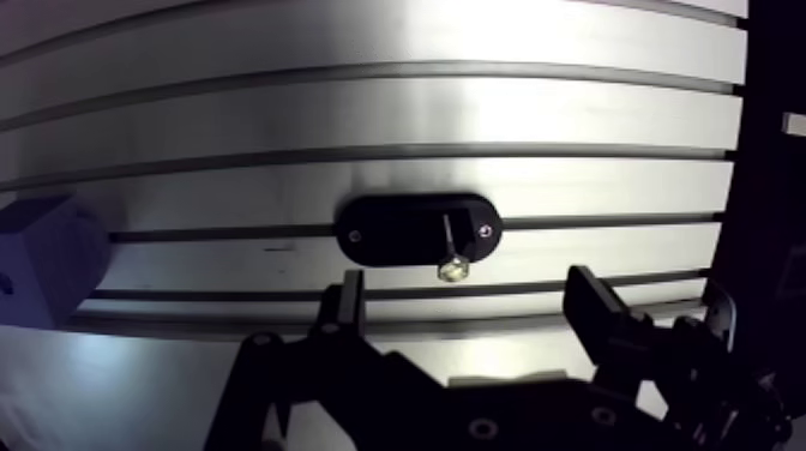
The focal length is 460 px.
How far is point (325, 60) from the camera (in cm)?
25.3
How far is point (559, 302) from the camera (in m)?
0.32
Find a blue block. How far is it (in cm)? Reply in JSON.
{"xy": [37, 258], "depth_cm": 24.1}
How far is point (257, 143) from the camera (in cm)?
27.3
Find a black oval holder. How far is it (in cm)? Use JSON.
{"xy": [384, 230], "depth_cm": 28.2}
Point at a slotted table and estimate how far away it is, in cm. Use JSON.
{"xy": [359, 119], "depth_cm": 26.8}
